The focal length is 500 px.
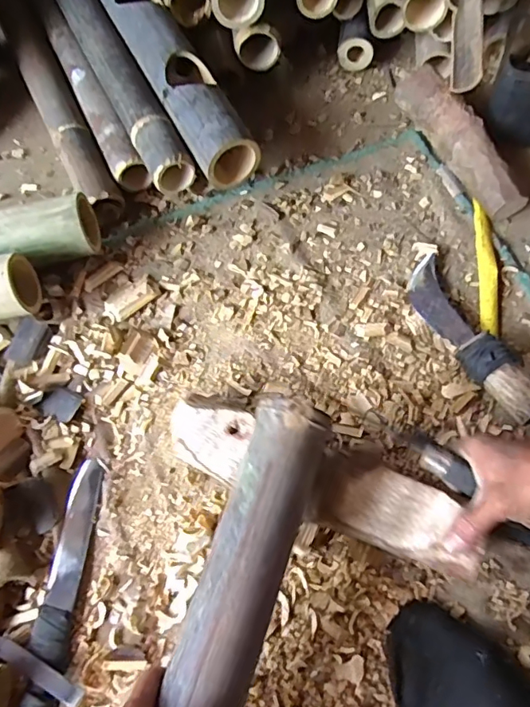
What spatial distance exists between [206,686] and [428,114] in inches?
28.35

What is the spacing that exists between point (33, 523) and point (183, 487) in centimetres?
16.8

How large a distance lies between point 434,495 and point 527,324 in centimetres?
27.7

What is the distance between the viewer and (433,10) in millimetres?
656

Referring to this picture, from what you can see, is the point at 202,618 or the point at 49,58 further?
the point at 49,58

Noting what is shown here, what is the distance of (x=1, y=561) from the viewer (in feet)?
1.692

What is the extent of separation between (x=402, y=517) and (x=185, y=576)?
23.3cm

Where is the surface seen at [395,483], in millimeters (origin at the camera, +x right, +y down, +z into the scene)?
(130, 130, 496)

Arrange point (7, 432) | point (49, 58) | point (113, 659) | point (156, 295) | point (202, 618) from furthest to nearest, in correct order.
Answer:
point (49, 58) > point (156, 295) > point (7, 432) > point (113, 659) > point (202, 618)

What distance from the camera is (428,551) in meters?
0.459

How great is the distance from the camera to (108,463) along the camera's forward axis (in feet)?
1.893

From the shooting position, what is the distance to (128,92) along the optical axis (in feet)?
2.174

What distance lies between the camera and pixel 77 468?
0.575 meters

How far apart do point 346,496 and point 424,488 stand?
0.077 m

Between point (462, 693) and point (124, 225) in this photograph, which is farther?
point (124, 225)

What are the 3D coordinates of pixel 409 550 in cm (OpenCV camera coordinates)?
(13.5, 18.5, 46.7)

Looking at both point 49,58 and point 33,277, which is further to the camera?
point 49,58

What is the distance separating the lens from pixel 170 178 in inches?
25.38

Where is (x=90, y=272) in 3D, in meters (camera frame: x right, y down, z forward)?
(-0.234, -0.108, 0.676)

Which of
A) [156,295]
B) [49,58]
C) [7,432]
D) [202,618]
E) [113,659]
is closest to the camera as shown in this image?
[202,618]

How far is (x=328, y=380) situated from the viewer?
60.5cm

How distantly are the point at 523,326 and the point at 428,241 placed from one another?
6.48 inches

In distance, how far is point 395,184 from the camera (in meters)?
0.717
